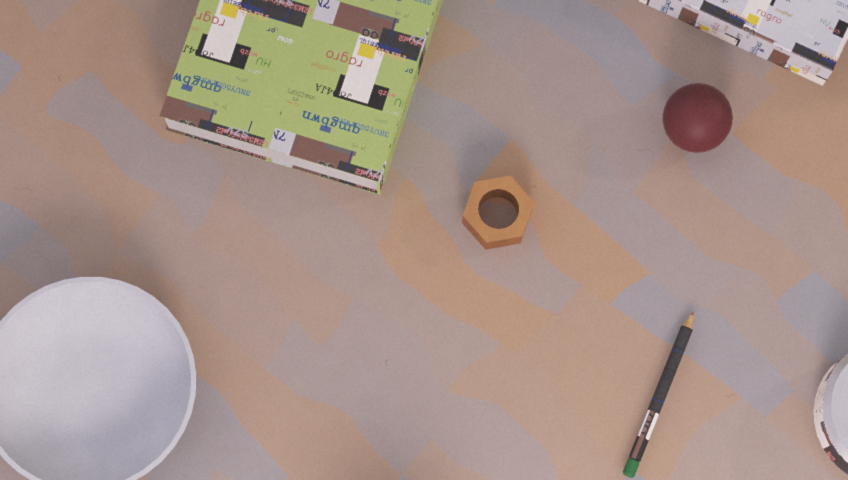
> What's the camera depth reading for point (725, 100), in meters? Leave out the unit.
1.168
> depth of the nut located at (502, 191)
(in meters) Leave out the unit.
1.173
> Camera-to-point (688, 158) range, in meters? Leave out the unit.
1.195
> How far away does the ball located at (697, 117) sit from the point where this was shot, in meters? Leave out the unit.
1.157
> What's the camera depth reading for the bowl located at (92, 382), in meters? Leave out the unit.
1.157
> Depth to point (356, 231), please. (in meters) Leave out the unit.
1.183
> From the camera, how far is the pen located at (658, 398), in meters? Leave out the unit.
1.154
